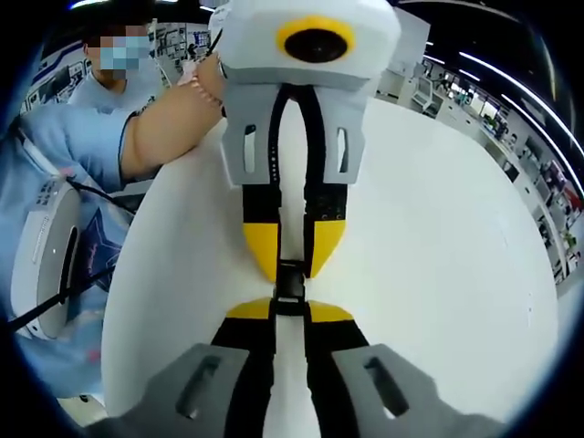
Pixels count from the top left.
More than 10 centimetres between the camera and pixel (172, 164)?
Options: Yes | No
Yes
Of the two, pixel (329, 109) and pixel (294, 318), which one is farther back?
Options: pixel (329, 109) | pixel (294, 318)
pixel (294, 318)
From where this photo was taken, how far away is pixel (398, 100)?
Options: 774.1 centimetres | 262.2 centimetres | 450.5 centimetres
262.2 centimetres
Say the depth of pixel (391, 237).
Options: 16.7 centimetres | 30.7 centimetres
16.7 centimetres
